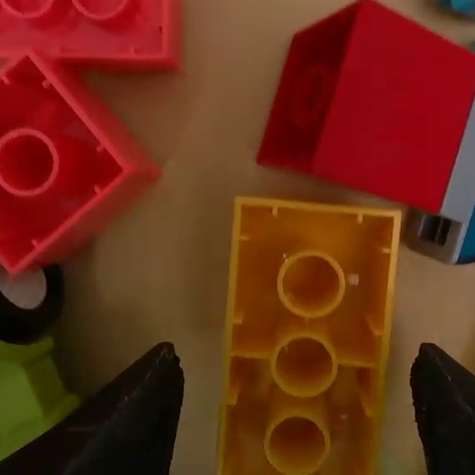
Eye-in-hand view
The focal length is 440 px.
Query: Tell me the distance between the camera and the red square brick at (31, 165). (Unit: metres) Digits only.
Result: 0.092
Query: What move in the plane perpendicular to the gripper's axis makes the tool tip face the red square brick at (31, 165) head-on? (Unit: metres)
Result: left by 0.055, up by 0.040
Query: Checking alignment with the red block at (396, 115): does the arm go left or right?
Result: right
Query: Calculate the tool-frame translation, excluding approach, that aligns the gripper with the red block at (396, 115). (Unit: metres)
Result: right by 0.019, up by 0.052
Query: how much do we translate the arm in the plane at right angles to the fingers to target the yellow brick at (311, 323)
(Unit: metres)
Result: right by 0.003, up by 0.012
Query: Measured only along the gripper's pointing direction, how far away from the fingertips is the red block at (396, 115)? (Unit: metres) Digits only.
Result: 0.010
